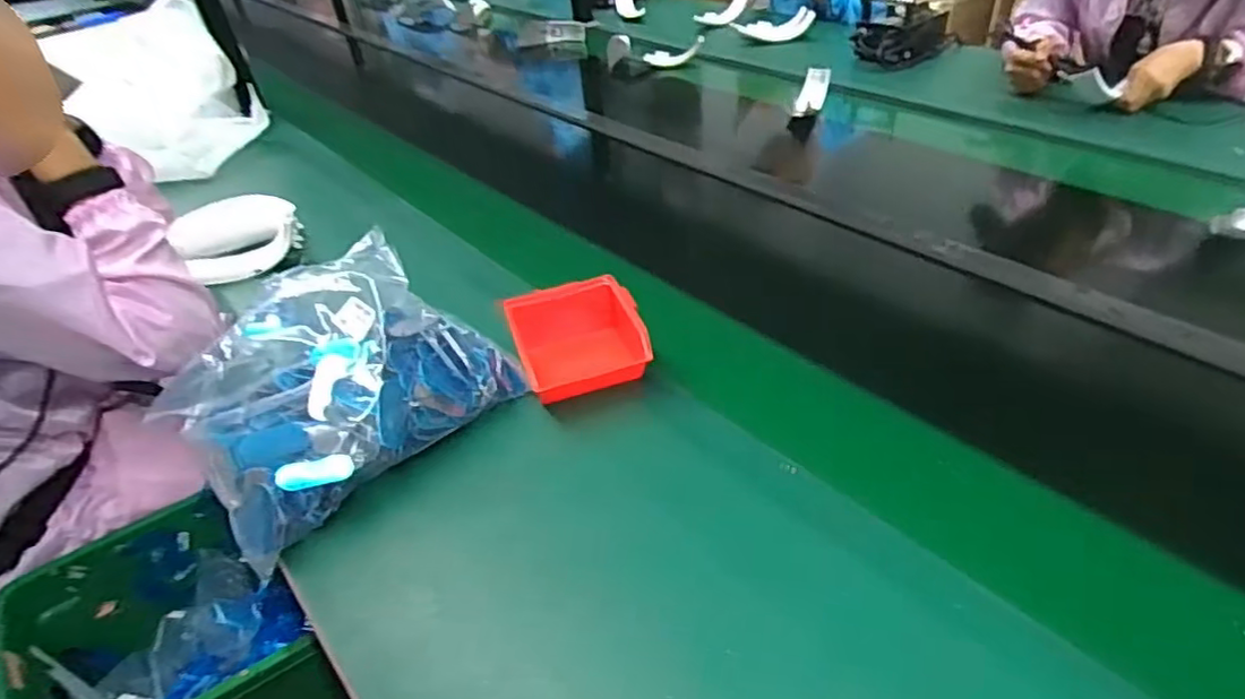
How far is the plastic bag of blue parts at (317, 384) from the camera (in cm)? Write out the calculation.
Endpoints: (242, 560), (517, 364)
True size ≈ 32.0 cm
Size in the image = √((517 − 242)² + (560 − 364)²) = 338 px
Focal length ≈ 670 px
Distance from the camera = focal length × true size ÷ size in the image = 670 × 32.0 ÷ 338 = 63.4 cm
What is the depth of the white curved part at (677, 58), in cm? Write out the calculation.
Endpoints: (642, 61), (704, 41)
True size ≈ 15.0 cm
Size in the image = √((704 − 642)² + (61 − 41)²) = 65 px
Distance from the camera = focal length × true size ÷ size in the image = 670 × 15.0 ÷ 65 = 154.6 cm
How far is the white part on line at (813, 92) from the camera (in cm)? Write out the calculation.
Endpoints: (823, 68), (802, 118)
True size ≈ 10.2 cm
Size in the image = √((823 − 802)² + (118 − 68)²) = 54 px
Distance from the camera = focal length × true size ÷ size in the image = 670 × 10.2 ÷ 54 = 126.6 cm
